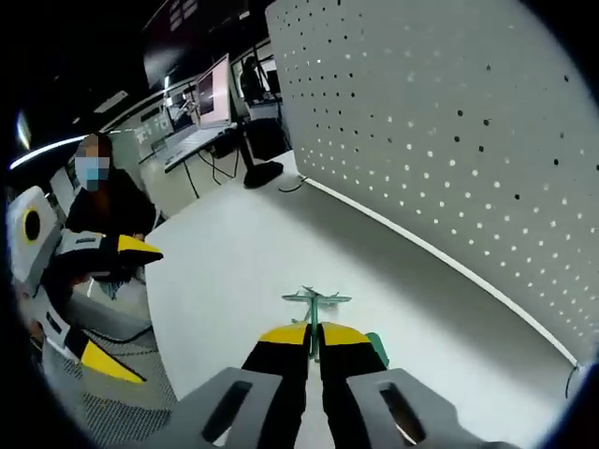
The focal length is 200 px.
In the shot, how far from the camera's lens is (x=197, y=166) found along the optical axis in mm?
3045

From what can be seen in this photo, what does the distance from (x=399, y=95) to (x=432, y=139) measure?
2.22 inches

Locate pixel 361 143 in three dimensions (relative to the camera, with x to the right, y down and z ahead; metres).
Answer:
(0.065, -0.113, 0.235)

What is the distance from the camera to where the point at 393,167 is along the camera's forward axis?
0.713 feet

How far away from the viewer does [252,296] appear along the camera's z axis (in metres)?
0.23

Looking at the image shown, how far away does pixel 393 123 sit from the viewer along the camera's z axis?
180mm

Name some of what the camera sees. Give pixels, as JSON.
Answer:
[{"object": "thin green hook", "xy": [316, 301]}]

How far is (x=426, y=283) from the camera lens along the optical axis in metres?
0.20

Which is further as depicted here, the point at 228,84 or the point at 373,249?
the point at 228,84

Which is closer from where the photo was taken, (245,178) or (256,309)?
(256,309)

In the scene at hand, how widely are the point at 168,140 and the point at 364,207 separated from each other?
407.0 centimetres

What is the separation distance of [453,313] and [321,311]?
154 millimetres

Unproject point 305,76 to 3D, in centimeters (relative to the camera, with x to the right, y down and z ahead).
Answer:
(-0.9, -22.7, 22.7)

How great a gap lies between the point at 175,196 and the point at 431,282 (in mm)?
2957

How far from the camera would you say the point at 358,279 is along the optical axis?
8.90 inches

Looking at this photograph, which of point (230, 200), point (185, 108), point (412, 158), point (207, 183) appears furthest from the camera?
point (185, 108)

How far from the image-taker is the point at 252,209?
0.36m

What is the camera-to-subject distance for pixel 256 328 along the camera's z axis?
0.646 ft
